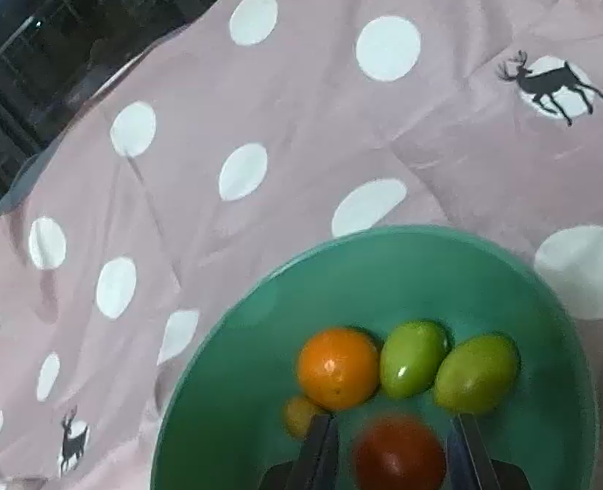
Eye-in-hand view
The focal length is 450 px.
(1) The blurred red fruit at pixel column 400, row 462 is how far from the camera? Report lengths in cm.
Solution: About 9.6 centimeters from the camera.
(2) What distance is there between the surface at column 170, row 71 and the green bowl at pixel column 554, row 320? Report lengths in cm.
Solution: About 53.8 centimeters apart.
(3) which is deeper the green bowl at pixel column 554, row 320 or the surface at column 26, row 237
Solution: The surface at column 26, row 237 is the farther one.
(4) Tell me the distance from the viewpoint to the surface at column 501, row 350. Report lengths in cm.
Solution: Around 19.0 centimeters.
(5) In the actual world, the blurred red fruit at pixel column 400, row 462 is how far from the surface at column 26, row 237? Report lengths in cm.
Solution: They're about 63.1 centimeters apart.
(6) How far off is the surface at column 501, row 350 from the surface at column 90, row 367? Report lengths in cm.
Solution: Roughly 45.7 centimeters in a straight line.
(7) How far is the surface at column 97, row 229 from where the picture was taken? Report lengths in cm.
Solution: 54.4 centimeters.
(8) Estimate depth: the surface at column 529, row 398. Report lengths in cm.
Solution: It's about 18.2 centimeters away.
